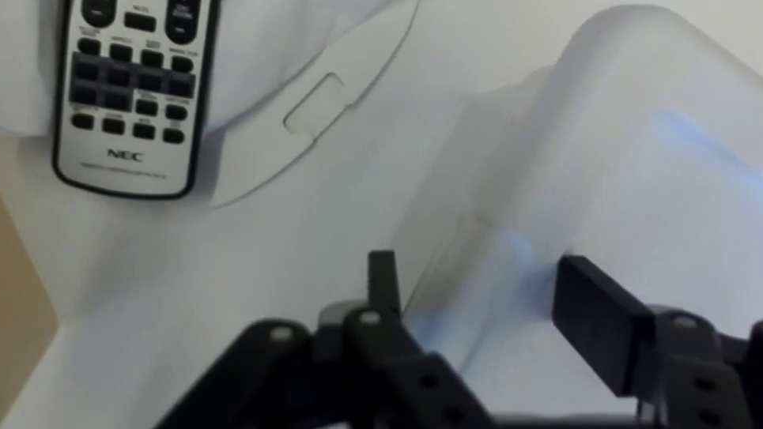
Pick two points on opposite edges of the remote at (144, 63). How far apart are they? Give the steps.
Real size: about 5.0 cm
Edge pixels: (61, 56), (209, 69)
Size in the image = sqrt((209 - 61)^2 + (69 - 56)^2) = 149 px
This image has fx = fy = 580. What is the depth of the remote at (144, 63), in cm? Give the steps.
Distance = focal length * real size / size in the image = 580 * 5.0 / 149 = 19.5 cm
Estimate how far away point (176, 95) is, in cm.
21.2
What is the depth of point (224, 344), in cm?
26.5
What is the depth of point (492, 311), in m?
0.165
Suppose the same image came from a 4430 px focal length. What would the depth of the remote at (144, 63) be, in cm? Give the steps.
Distance = focal length * real size / size in the image = 4430 * 5.0 / 149 = 148.7 cm
